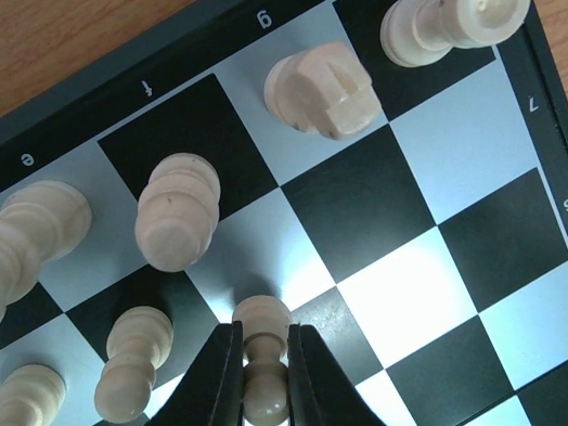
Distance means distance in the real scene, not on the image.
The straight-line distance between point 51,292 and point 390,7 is 10.7 centimetres.
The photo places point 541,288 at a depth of 12.7 centimetres.
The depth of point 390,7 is 9.8 centimetres.
